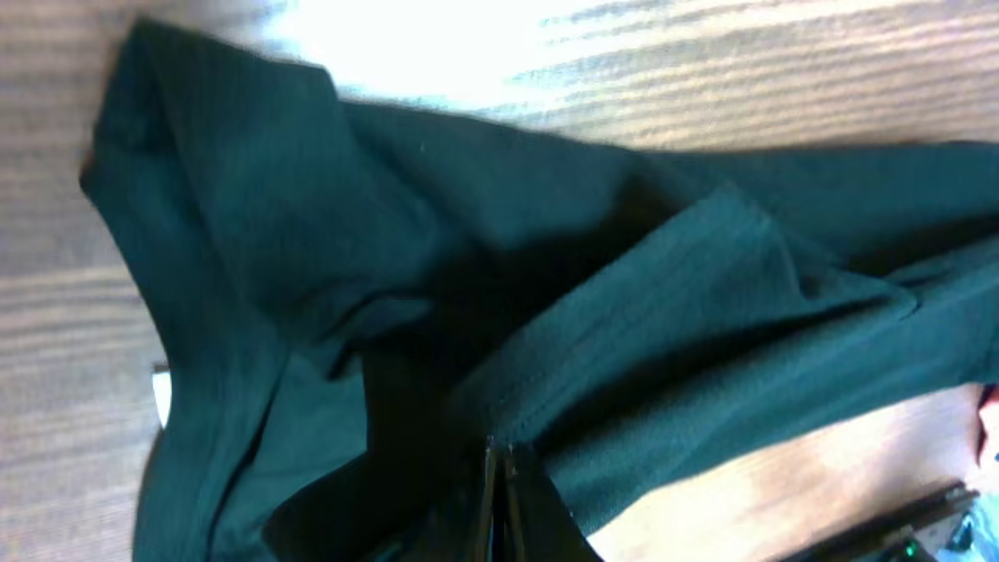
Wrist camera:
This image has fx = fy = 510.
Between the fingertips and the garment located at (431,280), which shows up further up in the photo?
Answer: In the photo, the garment located at (431,280) appears further up.
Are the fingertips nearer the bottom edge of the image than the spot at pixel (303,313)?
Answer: Yes.
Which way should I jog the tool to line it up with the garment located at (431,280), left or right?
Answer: The garment located at (431,280)? left.
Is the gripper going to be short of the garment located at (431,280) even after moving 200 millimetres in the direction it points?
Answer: no
